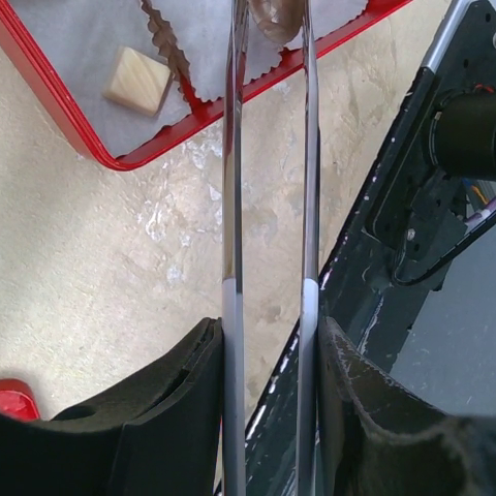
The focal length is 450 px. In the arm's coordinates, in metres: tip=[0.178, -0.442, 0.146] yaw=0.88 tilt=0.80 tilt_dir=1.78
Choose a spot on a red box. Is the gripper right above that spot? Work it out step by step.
Red box: at (86, 134)
Spot straight below the gripper: (156, 250)
Gap right in the image ≈ -0.041 m
Gap up in the image ≈ 0.062 m
Image right, in the arm's axes = (cos(yaw), sin(yaw)) = (cos(0.88), sin(0.88)) = (0.637, 0.771)
Image up, in the arm's axes = (-sin(yaw), cos(yaw)) = (-0.771, 0.637)
Move = gap right * image right + gap up * image up = -0.041 * (0.637, 0.771) + 0.062 * (-0.771, 0.637) = (-0.074, 0.008) m
Goal = tip + move = (0.178, -0.442) + (-0.074, 0.008) = (0.104, -0.434) m
Length of the move = sqrt((-0.074)^2 + 0.008^2) = 0.074 m
Lined up (within 0.02 m)? 0.074 >= 0.02, so no
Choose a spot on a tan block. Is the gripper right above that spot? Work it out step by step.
Tan block: at (137, 85)
Spot straight below the gripper: (156, 250)
Gap right in the image ≈ -0.010 m
Gap up in the image ≈ 0.086 m
Image right, in the arm's axes = (cos(yaw), sin(yaw)) = (cos(0.88), sin(0.88)) = (0.637, 0.771)
Image up, in the arm's axes = (-sin(yaw), cos(yaw)) = (-0.771, 0.637)
Move = gap right * image right + gap up * image up = -0.010 * (0.637, 0.771) + 0.086 * (-0.771, 0.637) = (-0.073, 0.047) m
Goal = tip + move = (0.178, -0.442) + (-0.073, 0.047) = (0.105, -0.395) m
Length of the move = sqrt((-0.073)^2 + 0.047^2) = 0.087 m
Lined up (within 0.02 m)? 0.087 >= 0.02, so no
